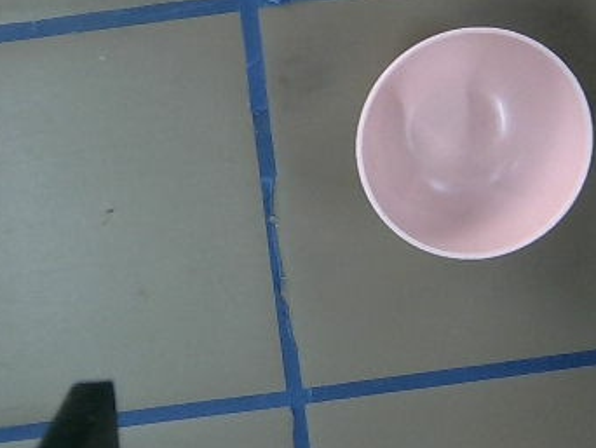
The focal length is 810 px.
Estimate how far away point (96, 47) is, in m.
0.45
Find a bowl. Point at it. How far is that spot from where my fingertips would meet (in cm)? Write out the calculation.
Where the fingertips would meet: at (358, 397), depth ≈ 16.0 cm
Bowl: at (474, 129), depth ≈ 45.8 cm
Ahead = object depth - fingertip depth = 45.8 - 16.0 = 29.8 cm
Right of the fingertips ≈ 8.8 cm
Down from the fingertips ≈ -4.4 cm
Total distance = sqrt(ahead^2 + right^2 + down^2) = sqrt(29.8^2 + 8.8^2 + (-4.4)^2) = 31.4 cm
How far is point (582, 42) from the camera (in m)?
0.46
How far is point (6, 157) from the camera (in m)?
0.46
